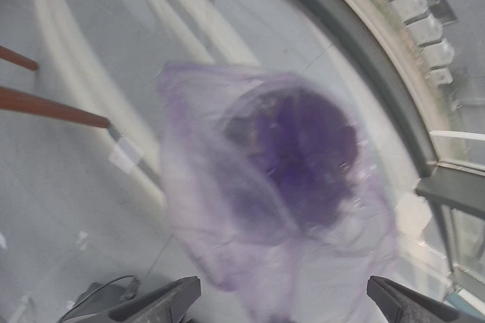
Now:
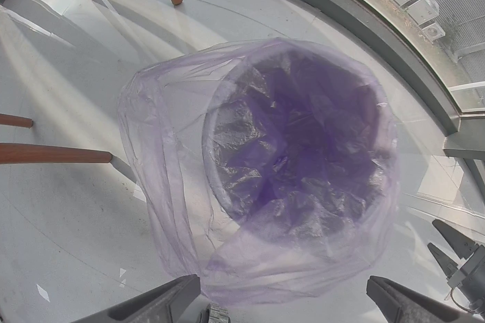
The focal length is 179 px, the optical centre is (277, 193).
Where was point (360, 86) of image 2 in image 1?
[347, 126]
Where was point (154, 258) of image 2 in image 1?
[128, 229]
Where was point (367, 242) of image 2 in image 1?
[325, 253]
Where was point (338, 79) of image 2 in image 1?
[331, 115]
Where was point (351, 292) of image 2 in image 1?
[303, 296]
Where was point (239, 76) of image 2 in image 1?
[254, 98]
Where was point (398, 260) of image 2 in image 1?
[351, 276]
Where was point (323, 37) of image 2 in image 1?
[332, 63]
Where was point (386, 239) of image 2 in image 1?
[343, 254]
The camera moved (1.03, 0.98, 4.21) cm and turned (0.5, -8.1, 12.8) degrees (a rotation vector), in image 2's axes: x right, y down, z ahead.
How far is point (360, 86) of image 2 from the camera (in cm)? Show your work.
Same point in image 1: (347, 126)
Lens distortion: too large to triangulate
Depth ≈ 18.6 cm
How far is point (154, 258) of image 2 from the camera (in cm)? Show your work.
Same point in image 1: (128, 229)
Lens distortion: too large to triangulate
Depth ≈ 39.6 cm
